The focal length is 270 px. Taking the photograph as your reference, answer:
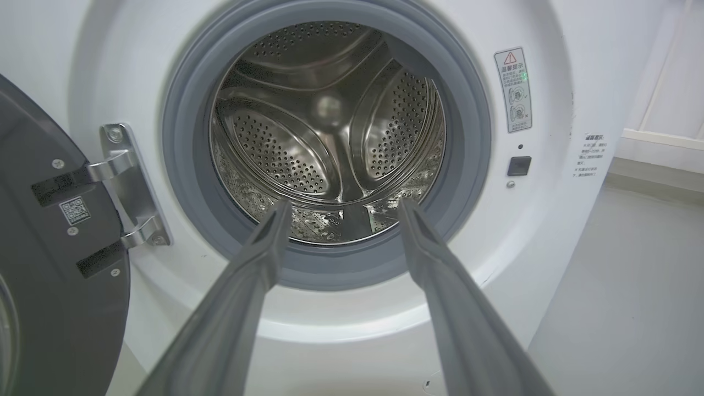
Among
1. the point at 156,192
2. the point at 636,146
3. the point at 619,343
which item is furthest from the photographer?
the point at 636,146

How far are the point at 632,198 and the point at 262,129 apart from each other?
4.870 ft

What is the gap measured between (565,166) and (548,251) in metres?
0.12

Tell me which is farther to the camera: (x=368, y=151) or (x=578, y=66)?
(x=368, y=151)

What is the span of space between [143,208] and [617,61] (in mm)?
493

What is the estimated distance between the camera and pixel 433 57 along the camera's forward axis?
0.789 ft

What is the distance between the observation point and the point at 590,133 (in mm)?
264

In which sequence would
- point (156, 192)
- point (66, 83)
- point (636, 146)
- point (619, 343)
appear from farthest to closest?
point (636, 146) > point (619, 343) > point (156, 192) > point (66, 83)

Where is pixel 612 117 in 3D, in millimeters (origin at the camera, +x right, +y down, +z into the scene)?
(261, -74, 257)

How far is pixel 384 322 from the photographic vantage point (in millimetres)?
391

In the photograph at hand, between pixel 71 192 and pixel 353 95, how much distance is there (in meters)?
0.51

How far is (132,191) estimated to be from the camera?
0.926 feet

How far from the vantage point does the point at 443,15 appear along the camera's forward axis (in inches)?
8.95

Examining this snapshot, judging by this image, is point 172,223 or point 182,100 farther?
point 172,223

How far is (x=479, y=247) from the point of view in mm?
348

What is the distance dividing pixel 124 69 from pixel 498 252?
0.45 meters

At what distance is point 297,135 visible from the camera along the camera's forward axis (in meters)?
0.65

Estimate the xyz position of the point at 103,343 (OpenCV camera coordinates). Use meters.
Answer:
(-0.243, 0.151, 0.256)

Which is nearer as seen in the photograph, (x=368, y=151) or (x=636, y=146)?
(x=368, y=151)

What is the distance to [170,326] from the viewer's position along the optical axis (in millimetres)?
356

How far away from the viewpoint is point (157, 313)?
34.2 cm

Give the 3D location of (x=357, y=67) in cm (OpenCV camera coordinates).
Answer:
(1.7, -26.9, 58.6)

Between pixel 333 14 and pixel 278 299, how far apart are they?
13.42 inches
